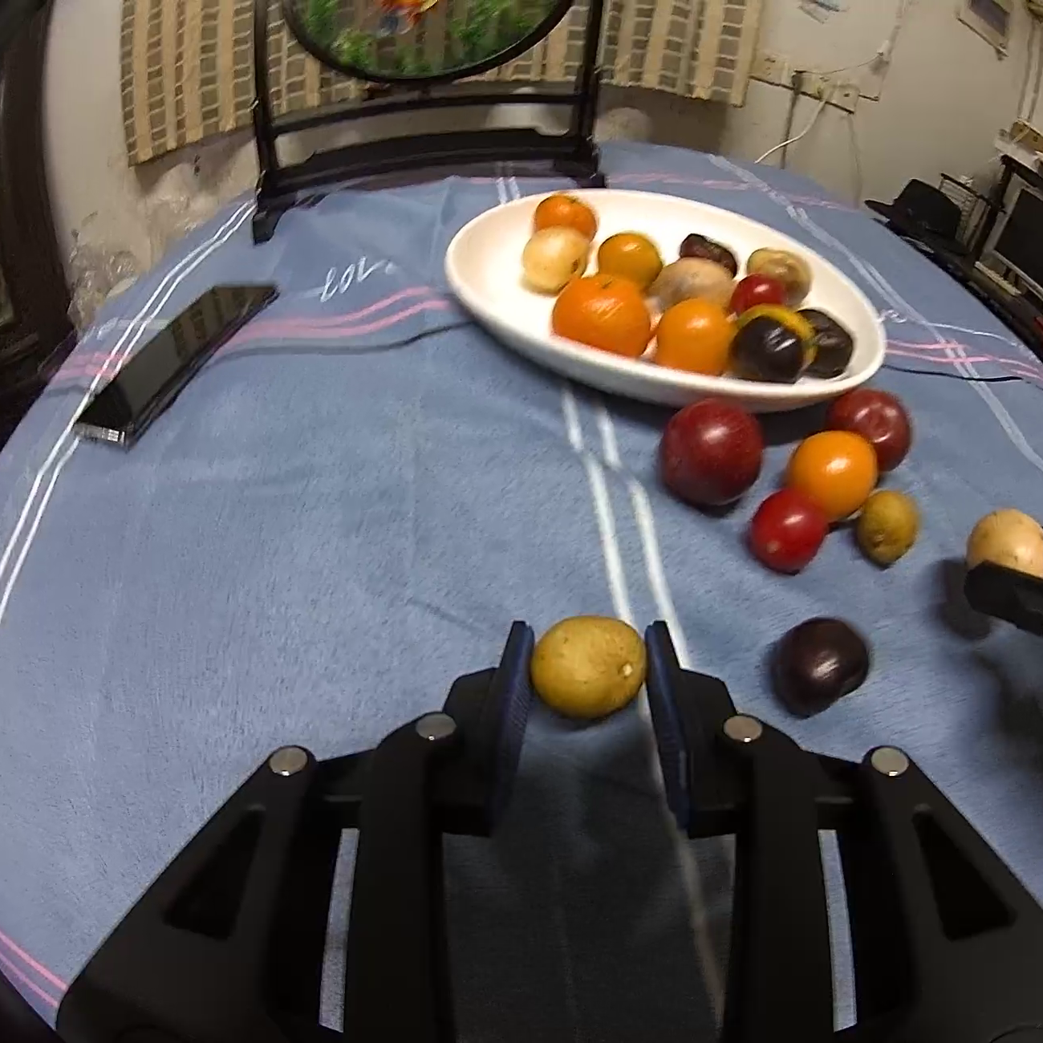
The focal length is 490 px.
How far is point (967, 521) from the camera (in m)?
0.189
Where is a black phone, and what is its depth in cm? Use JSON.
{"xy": [178, 361], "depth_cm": 20.3}
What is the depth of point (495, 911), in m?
0.090
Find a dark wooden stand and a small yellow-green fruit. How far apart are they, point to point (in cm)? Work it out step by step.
Dark wooden stand: pixel (425, 161), depth ≈ 39.7 cm
Small yellow-green fruit: pixel (588, 666), depth ≈ 10.2 cm
Gap in the image plane ≈ 42.6 cm
Depth gap = 39.7 - 10.2 = 29.5 cm
Total distance = sqrt(gap in the image plane^2 + depth gap^2) = sqrt(42.6^2 + 29.5^2) = 51.8 cm
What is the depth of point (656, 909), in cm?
9.3
